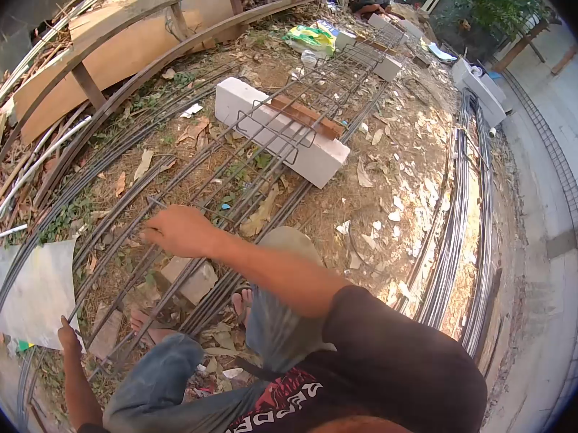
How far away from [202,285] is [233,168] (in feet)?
1.50

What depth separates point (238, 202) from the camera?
77.7cm

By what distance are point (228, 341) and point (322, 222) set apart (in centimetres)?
58.1

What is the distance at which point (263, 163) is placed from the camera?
0.90m

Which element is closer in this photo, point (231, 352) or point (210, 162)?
point (231, 352)

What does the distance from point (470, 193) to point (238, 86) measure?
176.0 centimetres

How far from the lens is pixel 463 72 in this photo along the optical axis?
2.03m

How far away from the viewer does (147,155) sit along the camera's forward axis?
2.398 feet

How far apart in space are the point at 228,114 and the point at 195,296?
0.70 metres

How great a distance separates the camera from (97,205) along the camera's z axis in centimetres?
61.9

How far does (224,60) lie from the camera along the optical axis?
1.04 metres

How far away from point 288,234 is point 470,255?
1.49 meters

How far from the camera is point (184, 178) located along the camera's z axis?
0.77m

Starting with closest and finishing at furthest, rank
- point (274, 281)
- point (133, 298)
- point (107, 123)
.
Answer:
point (274, 281) < point (133, 298) < point (107, 123)

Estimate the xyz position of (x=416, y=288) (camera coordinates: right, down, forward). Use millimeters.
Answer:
(643, 362, 947)

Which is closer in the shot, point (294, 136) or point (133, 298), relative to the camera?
point (133, 298)

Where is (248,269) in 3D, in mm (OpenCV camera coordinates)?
(-60, 79, 323)

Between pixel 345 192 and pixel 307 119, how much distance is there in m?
0.40

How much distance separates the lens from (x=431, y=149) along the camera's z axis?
1352 millimetres

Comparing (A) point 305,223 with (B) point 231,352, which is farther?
(A) point 305,223

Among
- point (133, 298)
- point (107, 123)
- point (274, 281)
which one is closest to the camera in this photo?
point (274, 281)

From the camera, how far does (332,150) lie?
30.60 inches

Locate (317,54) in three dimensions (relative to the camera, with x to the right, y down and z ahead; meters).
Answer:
(0.216, -1.145, 1.259)
